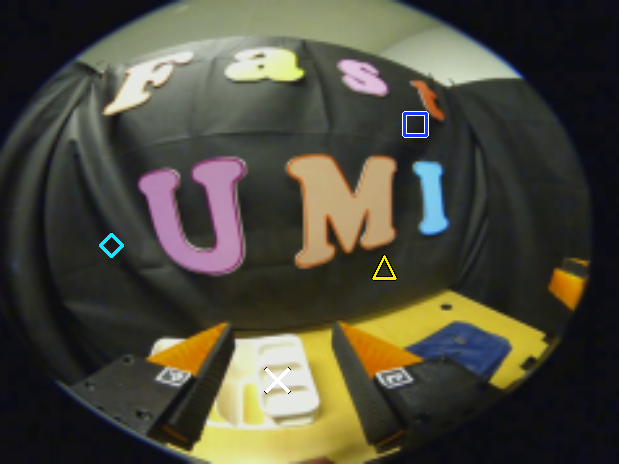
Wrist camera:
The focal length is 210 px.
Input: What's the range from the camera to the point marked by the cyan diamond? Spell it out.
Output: Thirty-six centimetres
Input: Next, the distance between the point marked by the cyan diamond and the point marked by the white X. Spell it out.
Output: Fifty-six centimetres
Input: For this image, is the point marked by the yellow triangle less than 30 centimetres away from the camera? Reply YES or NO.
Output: NO
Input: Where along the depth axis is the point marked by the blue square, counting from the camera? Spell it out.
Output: Fifty-one centimetres
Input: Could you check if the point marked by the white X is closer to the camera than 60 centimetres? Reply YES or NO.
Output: YES
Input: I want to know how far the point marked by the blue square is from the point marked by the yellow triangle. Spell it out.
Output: Fifty-four centimetres
